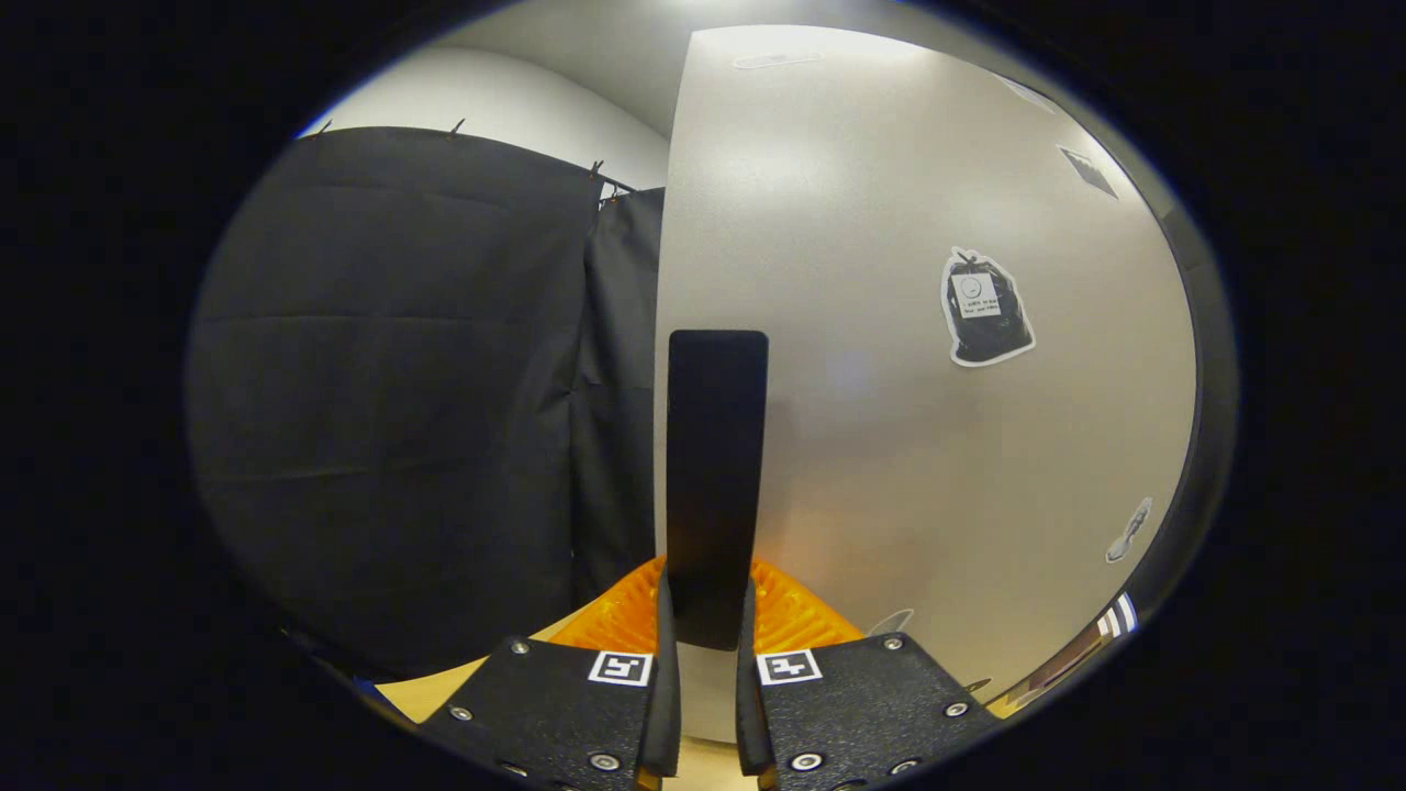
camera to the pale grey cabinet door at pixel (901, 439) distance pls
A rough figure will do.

13 centimeters

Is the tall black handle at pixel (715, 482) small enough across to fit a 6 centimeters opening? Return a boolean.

true

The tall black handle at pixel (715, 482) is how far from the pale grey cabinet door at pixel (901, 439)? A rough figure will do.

8 centimeters

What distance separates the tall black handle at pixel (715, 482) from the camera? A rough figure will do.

11 centimeters

